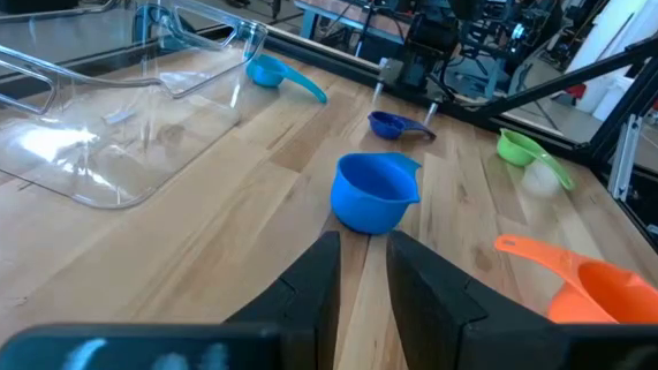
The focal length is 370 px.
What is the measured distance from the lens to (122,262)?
9.69 inches

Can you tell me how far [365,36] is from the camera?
1.74m

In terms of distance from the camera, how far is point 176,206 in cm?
30.3

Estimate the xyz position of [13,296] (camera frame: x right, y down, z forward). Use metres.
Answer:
(-0.176, 0.062, 0.209)

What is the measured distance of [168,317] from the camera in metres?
0.22

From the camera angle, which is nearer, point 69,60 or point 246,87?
point 69,60

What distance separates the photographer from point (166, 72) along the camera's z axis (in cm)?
51.0

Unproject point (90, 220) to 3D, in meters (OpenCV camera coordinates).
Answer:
(-0.170, 0.025, 0.266)

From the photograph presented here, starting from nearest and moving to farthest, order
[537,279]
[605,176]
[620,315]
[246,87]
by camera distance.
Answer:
1. [620,315]
2. [537,279]
3. [246,87]
4. [605,176]

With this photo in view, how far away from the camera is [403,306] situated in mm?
87

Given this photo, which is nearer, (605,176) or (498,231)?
(498,231)

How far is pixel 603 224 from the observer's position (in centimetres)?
50.1

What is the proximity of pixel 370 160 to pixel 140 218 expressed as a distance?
208mm

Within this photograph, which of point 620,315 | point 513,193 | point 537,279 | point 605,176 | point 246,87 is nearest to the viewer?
point 620,315

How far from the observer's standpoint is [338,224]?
0.34m

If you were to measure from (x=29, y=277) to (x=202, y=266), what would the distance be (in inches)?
3.83

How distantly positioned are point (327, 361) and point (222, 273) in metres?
0.20

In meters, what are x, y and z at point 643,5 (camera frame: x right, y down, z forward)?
(2.643, -1.510, 3.067)

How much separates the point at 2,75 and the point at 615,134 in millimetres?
870

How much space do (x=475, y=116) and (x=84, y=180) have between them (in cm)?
63.4

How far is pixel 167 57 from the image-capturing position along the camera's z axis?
0.55 meters

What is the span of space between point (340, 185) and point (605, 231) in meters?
0.40

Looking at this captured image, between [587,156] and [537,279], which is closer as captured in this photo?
[537,279]
